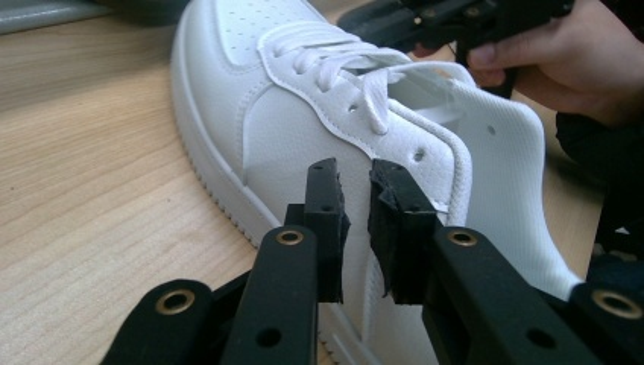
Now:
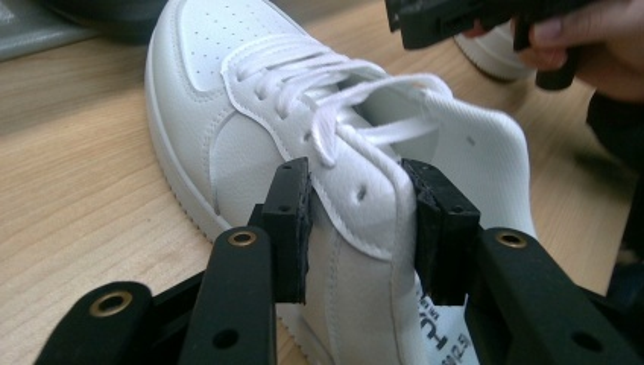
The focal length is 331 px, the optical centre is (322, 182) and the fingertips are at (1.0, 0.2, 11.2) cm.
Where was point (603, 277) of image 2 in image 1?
[583, 264]
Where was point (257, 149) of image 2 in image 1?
[294, 120]
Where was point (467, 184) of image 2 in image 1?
[485, 174]
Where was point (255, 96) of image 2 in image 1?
[294, 71]
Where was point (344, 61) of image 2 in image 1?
[374, 48]
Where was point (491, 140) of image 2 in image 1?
[512, 129]
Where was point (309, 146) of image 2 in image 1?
[356, 116]
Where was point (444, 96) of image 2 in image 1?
[469, 86]
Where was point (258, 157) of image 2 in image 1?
[295, 127]
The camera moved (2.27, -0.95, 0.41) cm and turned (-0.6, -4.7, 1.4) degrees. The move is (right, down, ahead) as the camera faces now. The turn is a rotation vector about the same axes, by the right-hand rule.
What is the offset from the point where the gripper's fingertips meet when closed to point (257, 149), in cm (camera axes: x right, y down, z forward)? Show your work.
Same point in image 1: (294, 120)
Lens distortion: small
With the camera's turn undone = (294, 120) rotated by (0.6, 4.7, -1.4) degrees = (320, 117)
Disparity in x = 320 − 257 = 63 px
Pixels from centre = 320 − 322 = -2 px
Depth = (focal length × move right − pixels from centre × move ahead) ÷ disparity = (331 × 2.27 − (-2) × 0.41) ÷ 63 = (751.37 − (-0.82)) ÷ 63 = 752.19 ÷ 63 = 11.9 cm
Right of the camera = (x − centre x) × depth ÷ focal length = (257 − 322) × 11.9 ÷ 331 = -2.3 cm
Down from the camera = (y − centre y) × depth ÷ focal length = (149 − 182) × 11.9 ÷ 331 = -1.2 cm
Offset = (right, down, depth) − fingertips = (-2.3, -1.2, 11.9) − (1.0, 0.2, 11.2) = (-3.3, -1.4, 0.7) cm
Would the fingertips close on that exact spot? maybe
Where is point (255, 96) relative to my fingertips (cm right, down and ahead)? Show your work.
Same point in image 1: (294, 71)
Lens distortion: small
With the camera's turn undone = (294, 71) rotated by (0.6, 4.7, -1.4) degrees = (318, 68)
Disparity in x = 318 − 255 = 63 px
Pixels from centre = 318 − 322 = -4 px
Depth = (focal length × move right − pixels from centre × move ahead) ÷ disparity = (331 × 2.27 − (-4) × 0.41) ÷ 63 = (751.37 − (-1.64)) ÷ 63 = 753.01 ÷ 63 = 12.0 cm
Right of the camera = (x − centre x) × depth ÷ focal length = (255 − 322) × 12.0 ÷ 331 = -2.4 cm
Down from the camera = (y − centre y) × depth ÷ focal length = (96 − 182) × 12.0 ÷ 331 = -3.1 cm
Offset = (right, down, depth) − fingertips = (-2.4, -3.1, 12.0) − (1.0, 0.2, 11.2) = (-3.4, -3.3, 0.8) cm
Would the fingertips close on that exact spot? no
